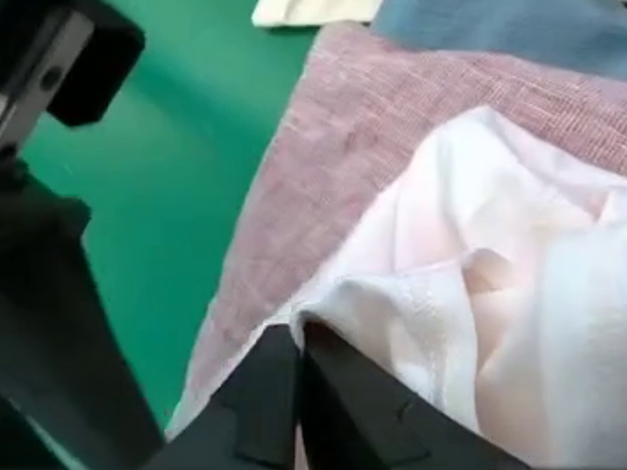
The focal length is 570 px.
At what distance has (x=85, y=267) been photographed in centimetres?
14.1

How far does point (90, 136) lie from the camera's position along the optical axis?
423 mm

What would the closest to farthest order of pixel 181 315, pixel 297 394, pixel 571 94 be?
pixel 297 394 → pixel 571 94 → pixel 181 315

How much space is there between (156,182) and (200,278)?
0.08 metres

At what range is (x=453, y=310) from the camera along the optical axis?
4.09 inches

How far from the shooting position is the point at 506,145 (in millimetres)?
121

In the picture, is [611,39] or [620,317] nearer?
[620,317]

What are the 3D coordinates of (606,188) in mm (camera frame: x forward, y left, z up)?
(112, -53, 8)

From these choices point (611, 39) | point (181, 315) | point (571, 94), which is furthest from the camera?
point (181, 315)

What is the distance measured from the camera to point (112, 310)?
1.169 feet

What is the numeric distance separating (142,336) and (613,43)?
10.68 inches

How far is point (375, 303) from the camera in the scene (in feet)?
0.34

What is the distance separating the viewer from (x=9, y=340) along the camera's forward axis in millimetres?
110

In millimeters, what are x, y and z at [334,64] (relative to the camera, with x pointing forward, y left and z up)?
(168, -6, 49)

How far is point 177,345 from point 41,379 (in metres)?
0.20

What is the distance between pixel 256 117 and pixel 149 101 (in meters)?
0.11

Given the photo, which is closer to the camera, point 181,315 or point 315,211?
point 315,211

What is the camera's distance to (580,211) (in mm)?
111

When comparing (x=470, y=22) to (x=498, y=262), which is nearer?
(x=498, y=262)

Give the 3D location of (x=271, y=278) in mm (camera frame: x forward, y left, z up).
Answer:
(160, 12, -12)

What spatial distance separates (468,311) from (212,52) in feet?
0.97

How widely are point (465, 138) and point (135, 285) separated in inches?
10.69

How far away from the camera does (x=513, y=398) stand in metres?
0.10
